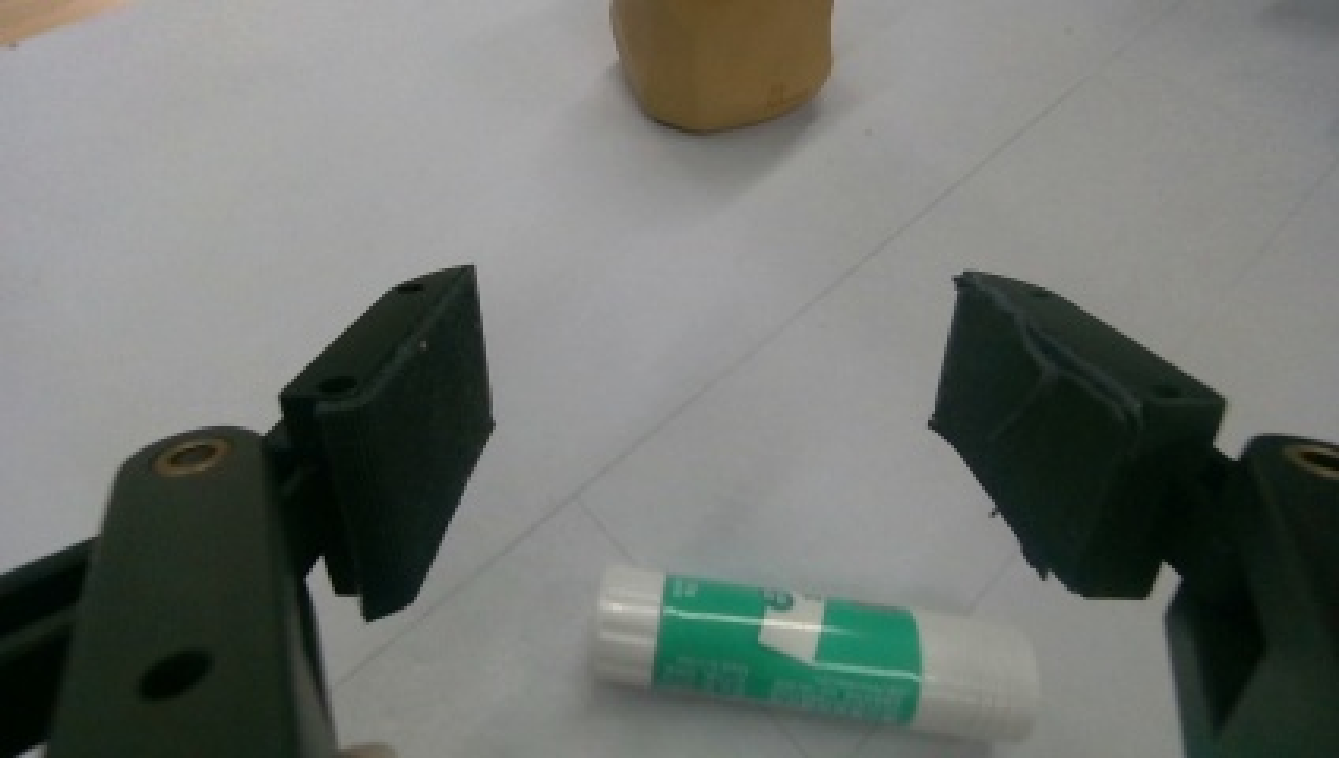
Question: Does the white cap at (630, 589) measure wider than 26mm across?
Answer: No.

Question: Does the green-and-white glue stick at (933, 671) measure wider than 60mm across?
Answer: No.

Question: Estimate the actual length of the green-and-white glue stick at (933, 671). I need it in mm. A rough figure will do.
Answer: 98mm.

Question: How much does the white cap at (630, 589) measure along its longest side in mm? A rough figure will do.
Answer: 25mm.

